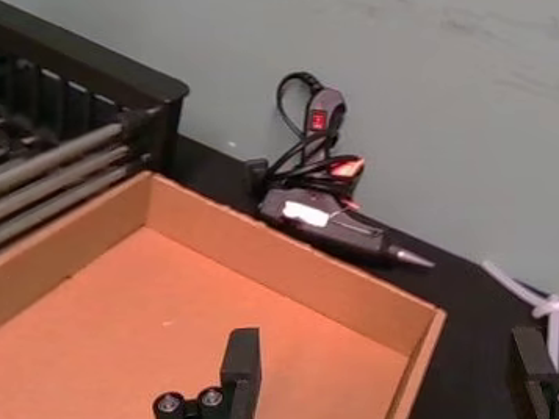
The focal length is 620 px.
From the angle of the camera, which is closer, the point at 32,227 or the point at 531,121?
the point at 32,227

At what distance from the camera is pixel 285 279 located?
378mm

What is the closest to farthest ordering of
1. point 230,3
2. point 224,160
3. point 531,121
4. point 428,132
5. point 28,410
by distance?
point 28,410, point 531,121, point 428,132, point 230,3, point 224,160

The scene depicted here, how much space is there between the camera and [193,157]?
19.76 inches

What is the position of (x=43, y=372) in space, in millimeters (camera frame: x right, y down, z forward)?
(-109, 76, 311)

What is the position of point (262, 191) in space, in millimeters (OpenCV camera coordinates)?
(-11, -13, 432)

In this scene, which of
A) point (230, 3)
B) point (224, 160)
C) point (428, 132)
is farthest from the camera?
point (224, 160)

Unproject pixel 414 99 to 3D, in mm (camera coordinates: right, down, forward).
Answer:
(93, -76, 416)

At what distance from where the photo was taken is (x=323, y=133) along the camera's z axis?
1.355ft

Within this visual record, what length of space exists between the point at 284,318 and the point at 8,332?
0.463 ft

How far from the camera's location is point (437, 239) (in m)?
0.46

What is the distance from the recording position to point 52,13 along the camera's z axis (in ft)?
1.78

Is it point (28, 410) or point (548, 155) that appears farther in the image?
point (548, 155)

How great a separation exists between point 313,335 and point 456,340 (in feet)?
0.30

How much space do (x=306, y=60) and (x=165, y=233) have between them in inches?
6.18

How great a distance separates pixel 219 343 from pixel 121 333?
5.1 centimetres

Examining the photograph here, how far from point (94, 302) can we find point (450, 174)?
24.4cm

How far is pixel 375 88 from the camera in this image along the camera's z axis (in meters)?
0.43

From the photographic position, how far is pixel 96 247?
0.38 m

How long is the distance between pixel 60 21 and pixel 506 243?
41.1 centimetres

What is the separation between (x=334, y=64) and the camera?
0.43 m

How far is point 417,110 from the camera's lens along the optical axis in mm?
418

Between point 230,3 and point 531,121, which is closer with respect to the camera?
point 531,121
